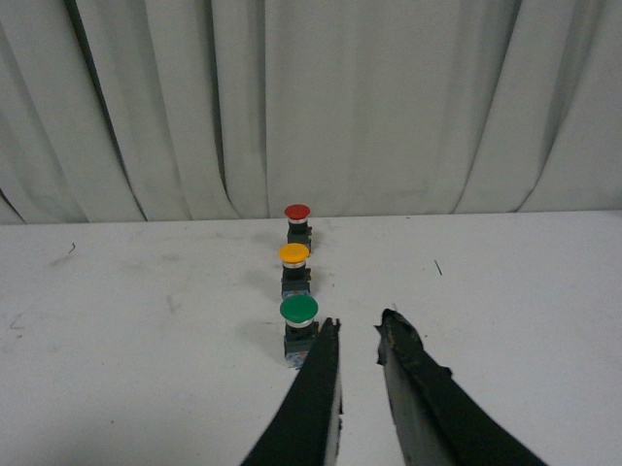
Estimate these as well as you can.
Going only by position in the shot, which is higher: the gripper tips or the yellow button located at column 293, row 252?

the yellow button located at column 293, row 252

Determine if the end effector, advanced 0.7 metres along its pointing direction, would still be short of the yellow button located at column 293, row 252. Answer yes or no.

no

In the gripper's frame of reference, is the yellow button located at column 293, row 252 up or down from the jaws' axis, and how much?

down by 0.183 metres

